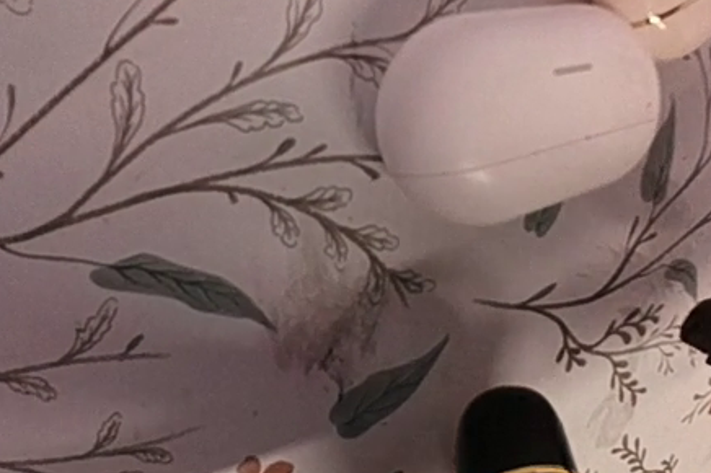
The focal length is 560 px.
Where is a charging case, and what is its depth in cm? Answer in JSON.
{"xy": [514, 111], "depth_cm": 9.0}
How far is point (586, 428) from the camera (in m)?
0.159
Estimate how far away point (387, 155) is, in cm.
9.5
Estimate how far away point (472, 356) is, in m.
0.129
